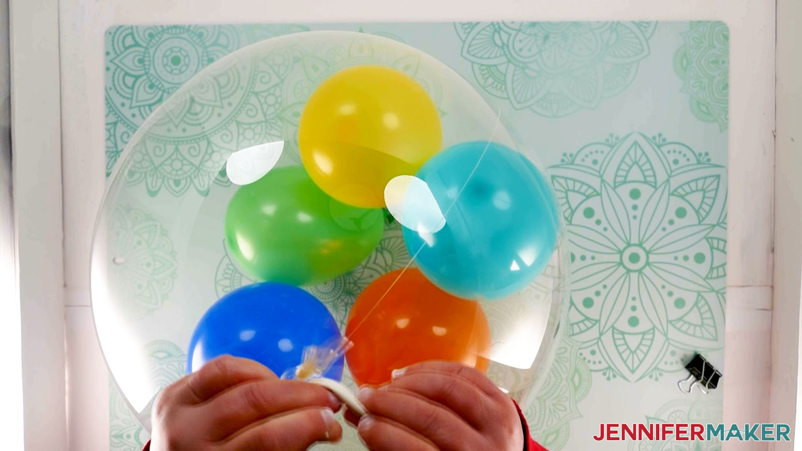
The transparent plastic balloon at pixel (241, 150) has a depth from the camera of 673 mm.
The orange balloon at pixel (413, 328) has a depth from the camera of 655 mm.
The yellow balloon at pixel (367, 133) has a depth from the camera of 656 mm.
